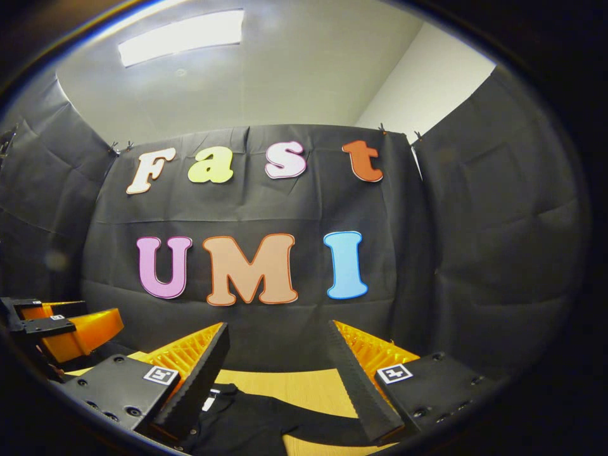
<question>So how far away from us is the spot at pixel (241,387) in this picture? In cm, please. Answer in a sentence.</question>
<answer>It's roughly 48.7 centimeters from the lens.</answer>
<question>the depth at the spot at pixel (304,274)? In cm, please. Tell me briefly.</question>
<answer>75.8 centimeters from the camera.</answer>
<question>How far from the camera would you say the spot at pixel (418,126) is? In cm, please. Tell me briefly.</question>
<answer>Close to 125.1 centimeters.</answer>
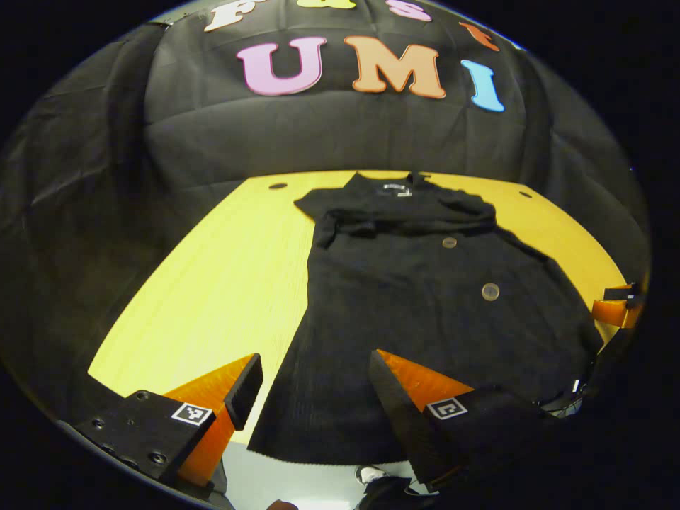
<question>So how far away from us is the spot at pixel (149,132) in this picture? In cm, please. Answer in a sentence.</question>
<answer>It's roughly 50.0 centimeters from the lens.</answer>
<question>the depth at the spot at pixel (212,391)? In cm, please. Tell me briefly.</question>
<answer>7.9 centimeters from the camera.</answer>
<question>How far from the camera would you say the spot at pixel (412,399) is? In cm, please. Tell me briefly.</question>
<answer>Close to 8.2 centimeters.</answer>
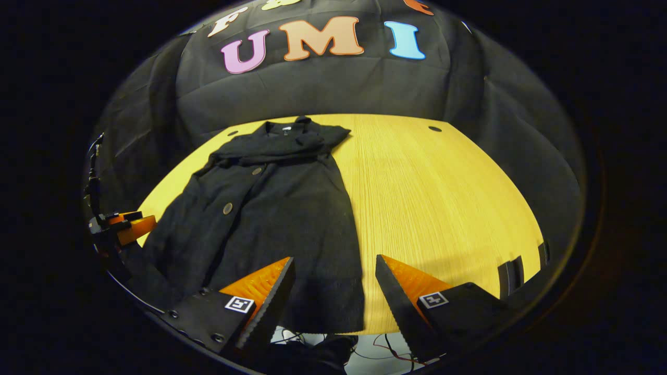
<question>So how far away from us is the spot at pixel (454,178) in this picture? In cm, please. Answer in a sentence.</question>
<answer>It's roughly 29.3 centimeters from the lens.</answer>
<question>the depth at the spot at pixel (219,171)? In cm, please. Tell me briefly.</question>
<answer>31.2 centimeters from the camera.</answer>
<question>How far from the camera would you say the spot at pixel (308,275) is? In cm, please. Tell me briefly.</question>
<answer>Close to 16.7 centimeters.</answer>
